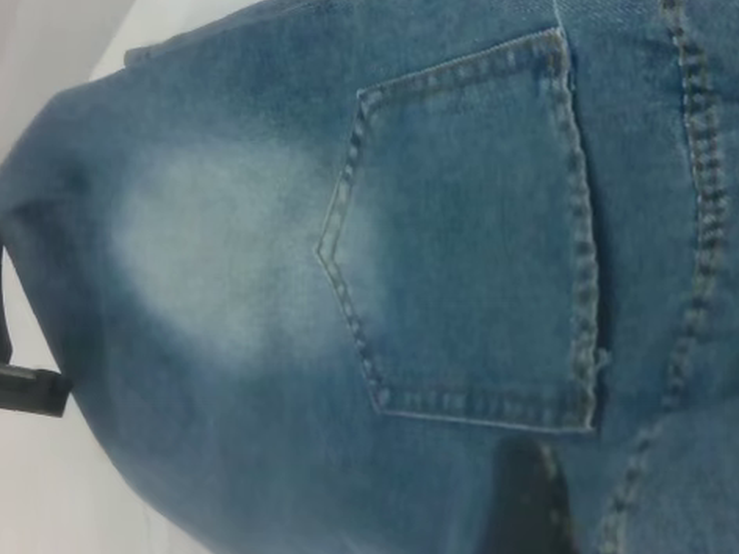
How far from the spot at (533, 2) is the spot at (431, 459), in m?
0.15 meters.

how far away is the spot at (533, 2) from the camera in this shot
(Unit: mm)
268 millimeters.

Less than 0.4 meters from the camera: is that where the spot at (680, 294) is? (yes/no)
Yes.

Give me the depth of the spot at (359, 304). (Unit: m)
0.34 meters.

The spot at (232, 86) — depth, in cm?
39 centimeters.

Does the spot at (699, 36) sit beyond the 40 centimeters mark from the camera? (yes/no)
No.

